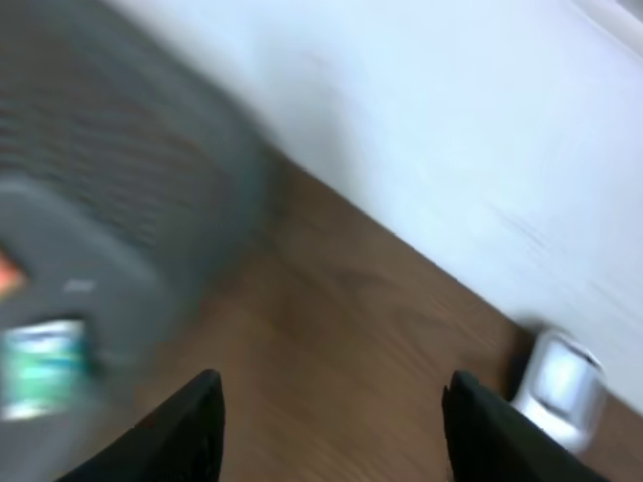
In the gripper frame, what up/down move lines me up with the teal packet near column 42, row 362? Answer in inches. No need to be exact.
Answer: The gripper should go 7 inches down.
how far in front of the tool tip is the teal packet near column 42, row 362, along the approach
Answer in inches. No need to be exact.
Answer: 8 inches from the fingertips.
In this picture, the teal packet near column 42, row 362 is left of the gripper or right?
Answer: Confirmed: left.
